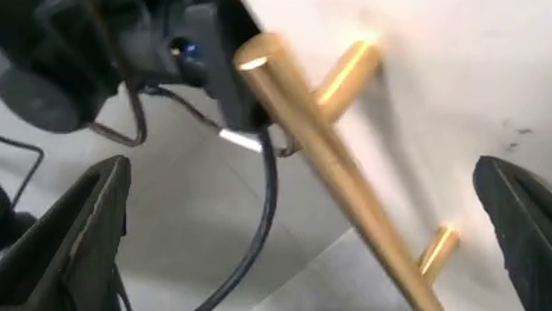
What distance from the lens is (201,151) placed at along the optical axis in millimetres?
702

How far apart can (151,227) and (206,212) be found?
3.69 inches

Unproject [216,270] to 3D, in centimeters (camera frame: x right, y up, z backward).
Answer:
(-11.0, -21.4, -82.6)

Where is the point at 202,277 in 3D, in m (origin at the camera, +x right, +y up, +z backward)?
(-0.135, -0.225, -0.819)

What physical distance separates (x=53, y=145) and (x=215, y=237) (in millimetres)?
308

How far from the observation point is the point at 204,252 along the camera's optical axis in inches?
31.31

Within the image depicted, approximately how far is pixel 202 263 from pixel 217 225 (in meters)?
0.083

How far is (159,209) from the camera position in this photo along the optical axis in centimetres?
72.2

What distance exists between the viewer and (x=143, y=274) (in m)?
0.761

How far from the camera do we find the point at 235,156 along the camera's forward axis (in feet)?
2.388

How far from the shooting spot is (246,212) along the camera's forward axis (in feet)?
2.589

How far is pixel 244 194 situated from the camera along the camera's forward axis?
2.528ft

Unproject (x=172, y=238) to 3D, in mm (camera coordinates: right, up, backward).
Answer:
(-175, -141, -756)

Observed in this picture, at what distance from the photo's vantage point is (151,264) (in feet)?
2.497

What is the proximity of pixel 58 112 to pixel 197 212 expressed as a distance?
504mm

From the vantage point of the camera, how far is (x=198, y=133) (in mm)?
687
